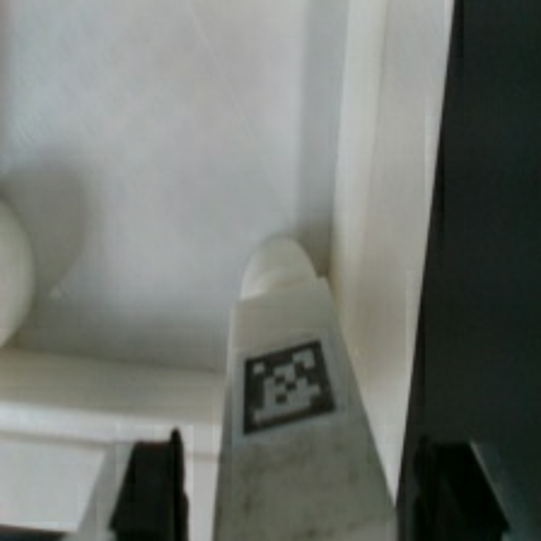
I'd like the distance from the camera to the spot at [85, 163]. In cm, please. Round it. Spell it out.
fourteen centimetres
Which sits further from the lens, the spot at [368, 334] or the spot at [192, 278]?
the spot at [192, 278]
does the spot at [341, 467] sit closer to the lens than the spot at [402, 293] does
yep
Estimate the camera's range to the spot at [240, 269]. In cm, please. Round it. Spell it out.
fifteen centimetres
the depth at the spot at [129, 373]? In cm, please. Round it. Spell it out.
fifteen centimetres
